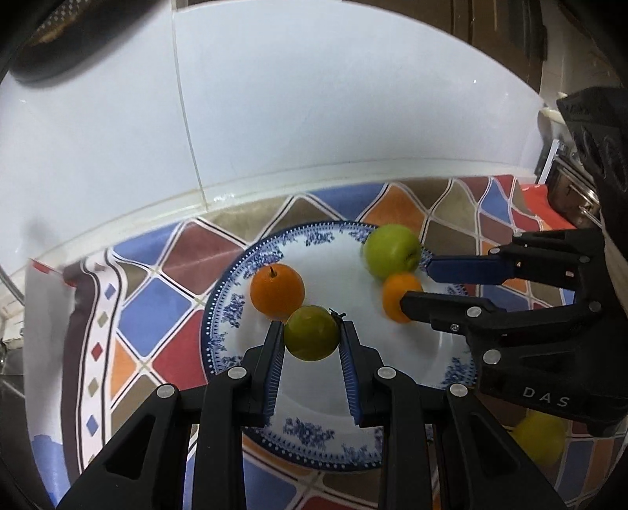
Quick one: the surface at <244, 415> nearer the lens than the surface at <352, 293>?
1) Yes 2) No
1
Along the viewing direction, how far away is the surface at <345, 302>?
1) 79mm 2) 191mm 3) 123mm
2
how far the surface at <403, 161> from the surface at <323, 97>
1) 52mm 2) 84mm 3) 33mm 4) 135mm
4
